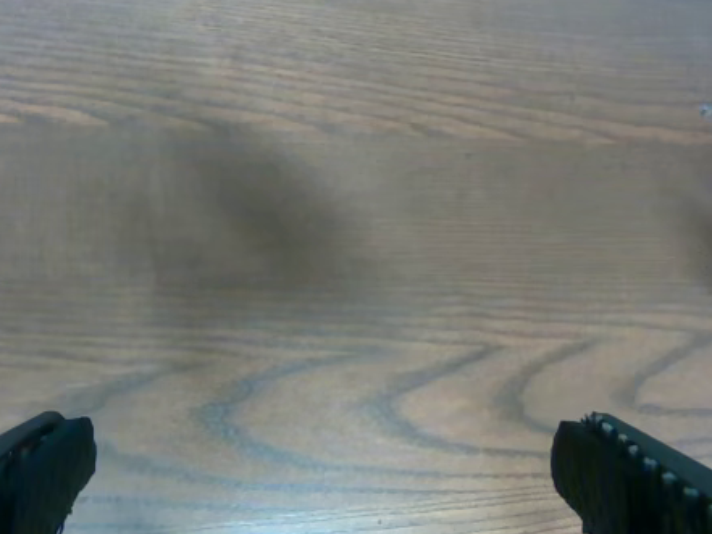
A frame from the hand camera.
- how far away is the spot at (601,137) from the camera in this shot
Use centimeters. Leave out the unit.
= 49.0
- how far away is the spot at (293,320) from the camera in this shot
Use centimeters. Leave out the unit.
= 36.6
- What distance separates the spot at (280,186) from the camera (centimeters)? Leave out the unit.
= 39.7
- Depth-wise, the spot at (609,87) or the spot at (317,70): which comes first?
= spot at (317,70)
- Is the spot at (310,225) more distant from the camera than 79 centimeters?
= No
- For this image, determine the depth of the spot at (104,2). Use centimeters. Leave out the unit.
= 41.6
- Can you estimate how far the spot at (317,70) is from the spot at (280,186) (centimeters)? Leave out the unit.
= 11.7
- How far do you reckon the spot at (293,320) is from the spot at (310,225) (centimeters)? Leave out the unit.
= 7.4
